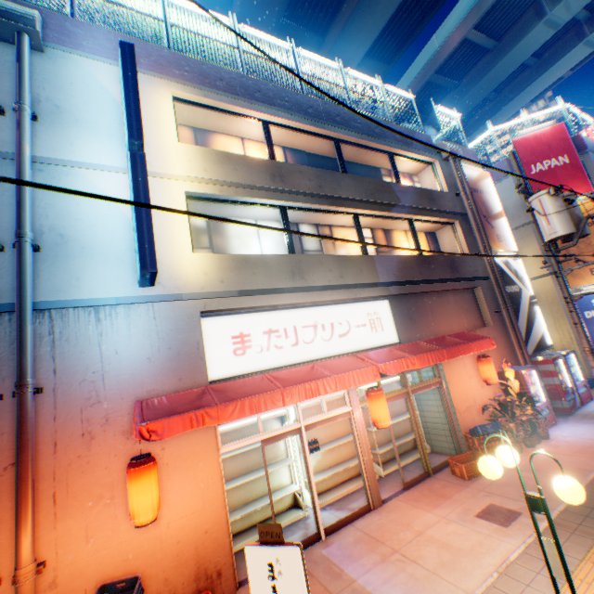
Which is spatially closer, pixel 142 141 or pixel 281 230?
pixel 281 230

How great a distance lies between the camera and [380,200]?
421 inches

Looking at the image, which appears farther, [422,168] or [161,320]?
[422,168]

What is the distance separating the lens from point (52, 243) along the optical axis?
5621 mm

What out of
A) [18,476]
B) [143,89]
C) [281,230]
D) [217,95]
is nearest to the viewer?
[281,230]

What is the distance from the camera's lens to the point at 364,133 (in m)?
11.4

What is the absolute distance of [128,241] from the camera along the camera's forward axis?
627 cm

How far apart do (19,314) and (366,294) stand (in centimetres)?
790

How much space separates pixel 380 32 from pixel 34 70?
79.7ft

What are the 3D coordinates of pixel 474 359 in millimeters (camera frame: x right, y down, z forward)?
(6433, 2268, 10750)

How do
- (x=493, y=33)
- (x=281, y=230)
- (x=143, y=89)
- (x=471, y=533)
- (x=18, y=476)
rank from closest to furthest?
(x=281, y=230) → (x=18, y=476) → (x=471, y=533) → (x=143, y=89) → (x=493, y=33)

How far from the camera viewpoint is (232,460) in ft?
25.5

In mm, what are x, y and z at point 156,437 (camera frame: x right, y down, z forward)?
(-2238, 2238, 4727)

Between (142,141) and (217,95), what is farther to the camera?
(217,95)

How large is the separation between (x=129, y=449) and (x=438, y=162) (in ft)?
50.1

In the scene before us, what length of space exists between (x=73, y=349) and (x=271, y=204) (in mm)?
5842

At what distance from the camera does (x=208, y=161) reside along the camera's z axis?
775 cm

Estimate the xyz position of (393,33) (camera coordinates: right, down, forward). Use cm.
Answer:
(721, -1974, 2228)

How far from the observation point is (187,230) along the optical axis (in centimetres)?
696

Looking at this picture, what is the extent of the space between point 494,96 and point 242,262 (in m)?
34.1

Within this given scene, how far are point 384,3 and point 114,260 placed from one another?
23.4 m

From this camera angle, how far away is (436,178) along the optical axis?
13.4 m

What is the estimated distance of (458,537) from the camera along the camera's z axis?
578 centimetres
